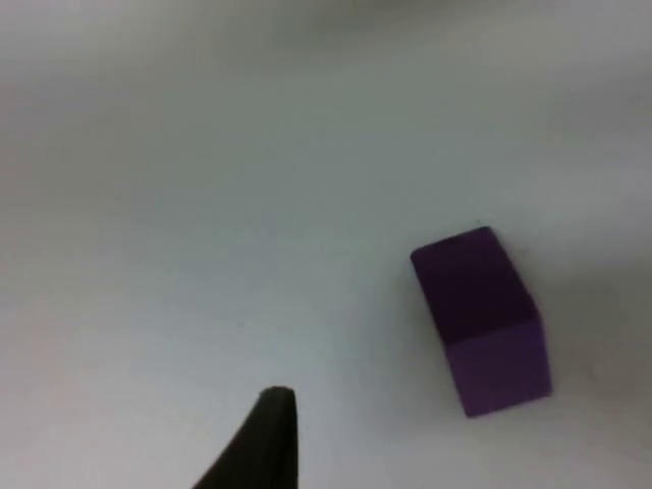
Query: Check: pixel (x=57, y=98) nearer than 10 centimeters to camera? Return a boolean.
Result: False
